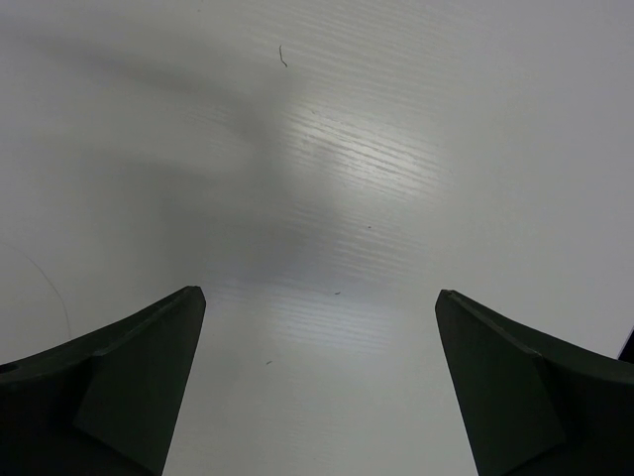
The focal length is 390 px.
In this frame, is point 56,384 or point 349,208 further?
point 349,208

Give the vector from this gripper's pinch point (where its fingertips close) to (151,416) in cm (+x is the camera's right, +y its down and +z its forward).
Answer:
(-4.4, 2.6, -4.4)

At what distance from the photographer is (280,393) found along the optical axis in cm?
27.1

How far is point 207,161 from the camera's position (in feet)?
0.724

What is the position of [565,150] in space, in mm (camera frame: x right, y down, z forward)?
(156, -60, 249)

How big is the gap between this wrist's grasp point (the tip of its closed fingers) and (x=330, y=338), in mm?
123

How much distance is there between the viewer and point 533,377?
3.18 inches

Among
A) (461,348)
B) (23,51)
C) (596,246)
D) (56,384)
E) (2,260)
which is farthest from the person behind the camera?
(596,246)

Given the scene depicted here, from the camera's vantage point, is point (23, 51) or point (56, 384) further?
point (23, 51)

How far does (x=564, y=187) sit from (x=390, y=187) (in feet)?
0.393

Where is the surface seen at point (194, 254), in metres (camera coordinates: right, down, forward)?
(-0.078, 0.007, 0.235)

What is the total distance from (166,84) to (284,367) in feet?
0.617

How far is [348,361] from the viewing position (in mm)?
272

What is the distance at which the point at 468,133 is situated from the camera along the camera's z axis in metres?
0.237

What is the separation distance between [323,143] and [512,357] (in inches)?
6.58

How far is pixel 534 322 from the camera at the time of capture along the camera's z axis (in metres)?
0.285

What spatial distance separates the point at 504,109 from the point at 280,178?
14.2 centimetres

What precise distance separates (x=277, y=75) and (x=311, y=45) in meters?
0.025

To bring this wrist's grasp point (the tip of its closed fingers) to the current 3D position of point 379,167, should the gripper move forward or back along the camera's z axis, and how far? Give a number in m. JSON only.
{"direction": "forward", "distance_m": 0.087}

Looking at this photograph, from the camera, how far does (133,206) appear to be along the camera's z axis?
0.222 meters

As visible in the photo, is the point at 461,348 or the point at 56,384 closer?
the point at 56,384

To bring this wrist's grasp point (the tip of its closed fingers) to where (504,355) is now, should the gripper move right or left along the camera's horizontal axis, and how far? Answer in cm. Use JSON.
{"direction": "right", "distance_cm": 4.6}

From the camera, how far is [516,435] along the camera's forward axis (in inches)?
3.47

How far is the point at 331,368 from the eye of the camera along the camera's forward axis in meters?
0.271

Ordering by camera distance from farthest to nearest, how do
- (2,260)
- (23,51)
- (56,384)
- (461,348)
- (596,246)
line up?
1. (596,246)
2. (2,260)
3. (23,51)
4. (461,348)
5. (56,384)

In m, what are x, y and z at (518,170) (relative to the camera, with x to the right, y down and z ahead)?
(0.125, -0.047, 0.249)

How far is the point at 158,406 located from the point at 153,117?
0.522 feet
